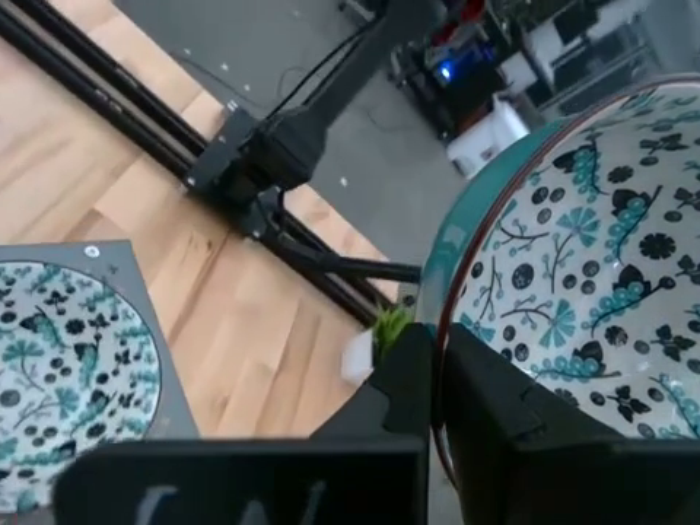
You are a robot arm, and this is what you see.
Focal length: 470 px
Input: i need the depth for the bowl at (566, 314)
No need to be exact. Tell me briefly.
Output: Approximately 161 millimetres.
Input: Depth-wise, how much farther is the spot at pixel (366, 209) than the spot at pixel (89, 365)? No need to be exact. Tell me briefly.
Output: The spot at pixel (366, 209) is 2441 millimetres farther back.
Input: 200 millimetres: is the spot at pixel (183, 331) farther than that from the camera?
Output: yep
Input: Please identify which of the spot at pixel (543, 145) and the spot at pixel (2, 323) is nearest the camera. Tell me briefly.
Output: I'd say the spot at pixel (543, 145).
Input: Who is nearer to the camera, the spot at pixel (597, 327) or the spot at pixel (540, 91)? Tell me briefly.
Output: The spot at pixel (597, 327).
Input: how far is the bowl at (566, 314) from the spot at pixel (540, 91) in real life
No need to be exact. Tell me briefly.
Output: Estimated: 4386 millimetres.
